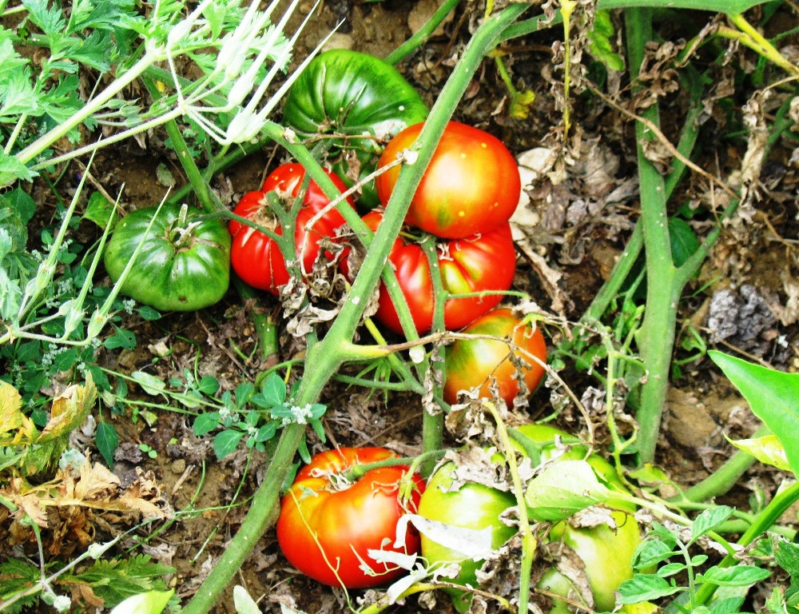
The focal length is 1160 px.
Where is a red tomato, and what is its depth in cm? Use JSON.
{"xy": [456, 277], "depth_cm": 61.6}
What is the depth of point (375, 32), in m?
0.697
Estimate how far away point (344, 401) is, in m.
0.659
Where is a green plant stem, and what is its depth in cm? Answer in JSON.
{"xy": [657, 261], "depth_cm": 64.2}
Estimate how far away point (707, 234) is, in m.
0.668
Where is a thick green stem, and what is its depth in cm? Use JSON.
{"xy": [351, 311], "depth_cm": 56.9}
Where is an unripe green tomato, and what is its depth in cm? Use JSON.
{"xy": [463, 515], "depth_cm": 55.7}
